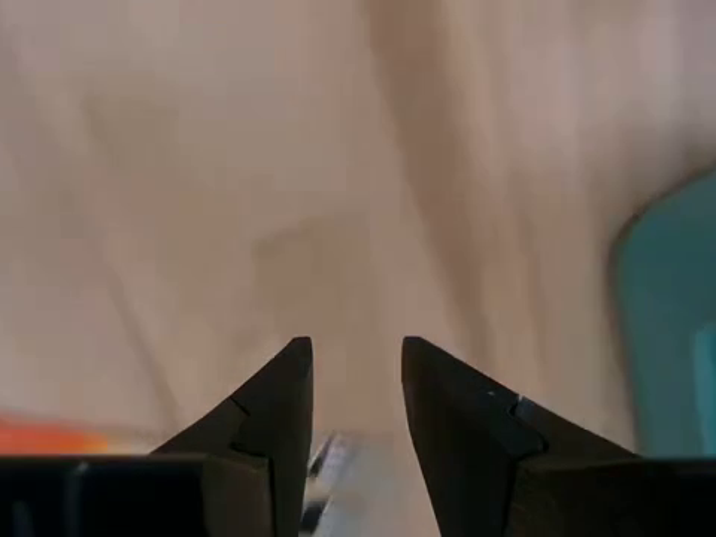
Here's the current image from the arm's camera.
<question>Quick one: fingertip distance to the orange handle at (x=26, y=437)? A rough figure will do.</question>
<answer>0.14 meters</answer>
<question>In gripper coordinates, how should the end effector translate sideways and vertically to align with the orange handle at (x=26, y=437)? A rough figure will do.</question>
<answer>left 0.12 meters, down 0.06 meters</answer>
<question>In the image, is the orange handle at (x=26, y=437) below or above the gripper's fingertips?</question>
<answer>below</answer>
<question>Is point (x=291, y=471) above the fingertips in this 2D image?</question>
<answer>no</answer>
